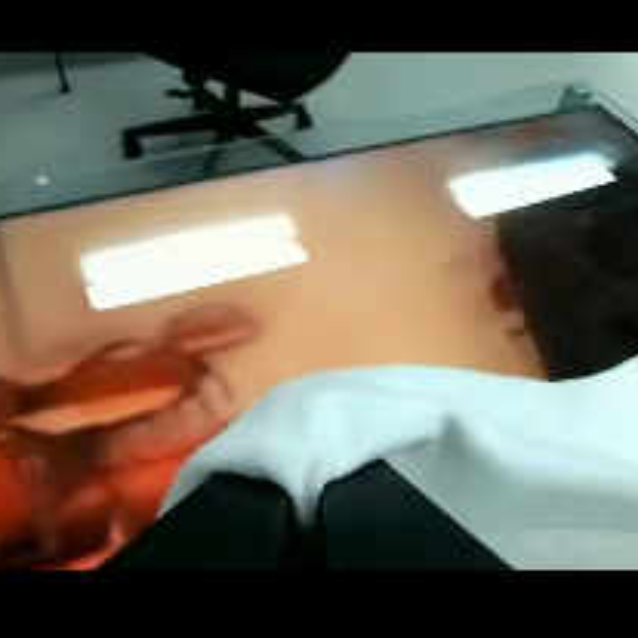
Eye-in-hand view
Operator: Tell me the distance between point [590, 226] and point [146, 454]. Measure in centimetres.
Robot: The distance is about 75.7 centimetres.
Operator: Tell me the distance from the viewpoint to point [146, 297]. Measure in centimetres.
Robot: Around 93.9 centimetres.
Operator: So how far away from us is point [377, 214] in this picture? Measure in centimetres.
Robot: About 111.3 centimetres from the camera.
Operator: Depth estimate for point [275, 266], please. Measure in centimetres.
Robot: That's 100.7 centimetres.
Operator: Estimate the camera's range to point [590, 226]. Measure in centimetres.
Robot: Close to 114.5 centimetres.
